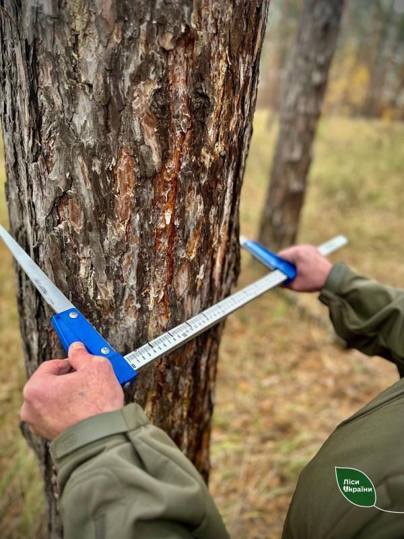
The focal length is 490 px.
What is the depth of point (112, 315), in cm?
71.2
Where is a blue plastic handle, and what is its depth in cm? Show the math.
Location: (92, 342)
Edge pixels: (54, 314), (134, 378)
Span in pixels = √((134 - 54)² + (378 - 314)²) = 102 px
Actual span ≈ 13.6 cm
Distance from the camera = focal length × actual span / span in pixels = 490 × 13.6 / 102 = 65.3 cm
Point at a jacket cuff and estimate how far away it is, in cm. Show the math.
Location: (97, 429)
Edge pixels: (50, 449), (143, 411)
Span in pixels = √((143 - 50)² + (449 - 411)²) = 100 px
Actual span ≈ 11.5 cm
Distance from the camera = focal length × actual span / span in pixels = 490 × 11.5 / 100 = 56.4 cm
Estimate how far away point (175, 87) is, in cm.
60.1
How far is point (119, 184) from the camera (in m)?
0.630
